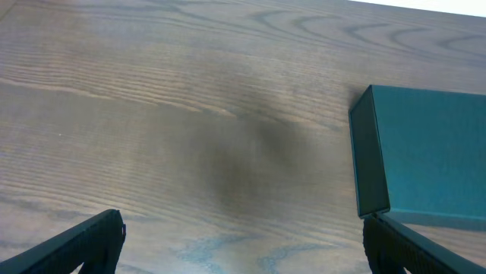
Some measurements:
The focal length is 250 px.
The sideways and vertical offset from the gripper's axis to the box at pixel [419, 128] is 23 cm to the right and 6 cm down.
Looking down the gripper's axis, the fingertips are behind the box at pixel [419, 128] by 23 cm.
